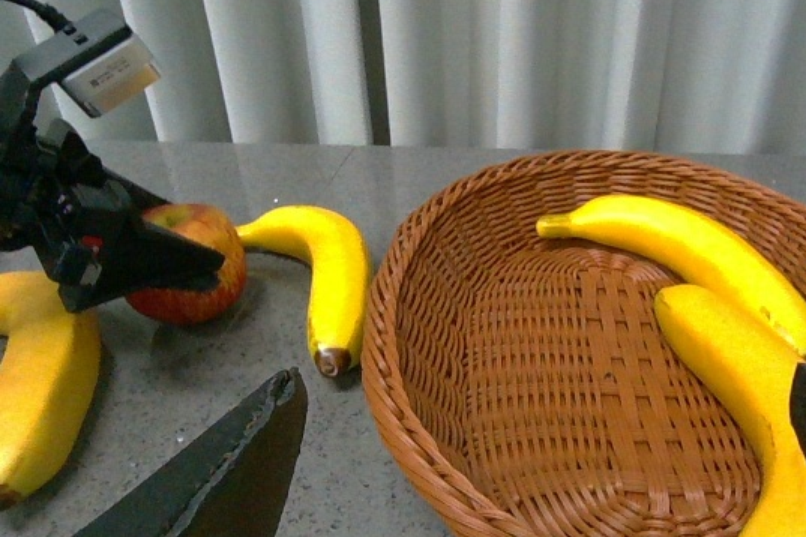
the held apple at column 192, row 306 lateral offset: Left: 17.3 cm.
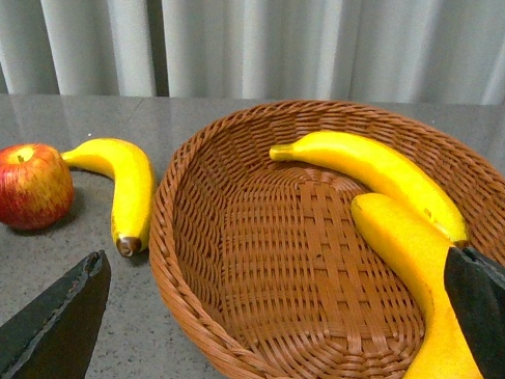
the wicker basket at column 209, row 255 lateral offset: Left: 2.4 cm.
